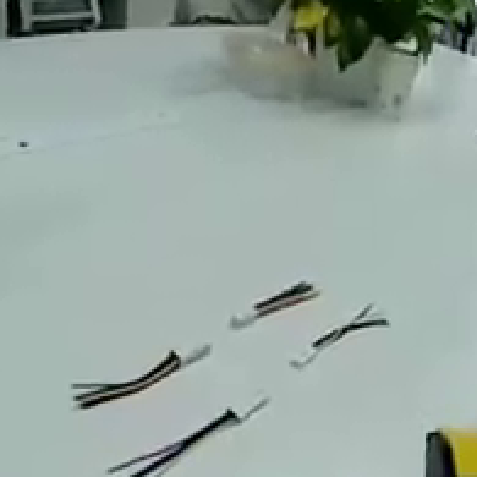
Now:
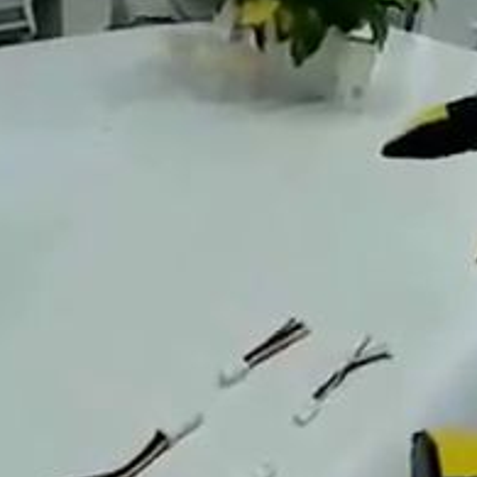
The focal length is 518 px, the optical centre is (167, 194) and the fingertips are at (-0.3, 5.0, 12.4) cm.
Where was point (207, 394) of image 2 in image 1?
[218, 331]
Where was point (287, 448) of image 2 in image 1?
[282, 383]
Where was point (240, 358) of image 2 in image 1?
[252, 306]
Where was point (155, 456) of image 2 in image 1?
[167, 373]
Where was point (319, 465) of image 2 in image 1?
[309, 401]
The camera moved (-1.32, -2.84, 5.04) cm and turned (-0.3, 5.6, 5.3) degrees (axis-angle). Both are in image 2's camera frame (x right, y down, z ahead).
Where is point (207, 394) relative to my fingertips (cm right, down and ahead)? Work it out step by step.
Same point in image 1: (218, 331)
Lens distortion: too large to triangulate
Depth ≈ 28.1 cm
Right of the camera ≈ 2.3 cm
Down from the camera ≈ 11.5 cm
From the fingertips = (right, down, depth) − fingertips = (2.3, 11.5, 28.1) − (-0.3, 5.0, 12.4) = (2.6, 6.5, 15.7) cm
Between the fingers? no
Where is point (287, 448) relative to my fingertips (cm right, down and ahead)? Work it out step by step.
Same point in image 1: (282, 383)
Lens distortion: too large to triangulate
Depth ≈ 24.6 cm
Right of the camera ≈ 6.4 cm
Down from the camera ≈ 13.5 cm
From the fingertips = (right, down, depth) − fingertips = (6.4, 13.5, 24.6) − (-0.3, 5.0, 12.4) = (6.7, 8.5, 12.2) cm
Between the fingers? no
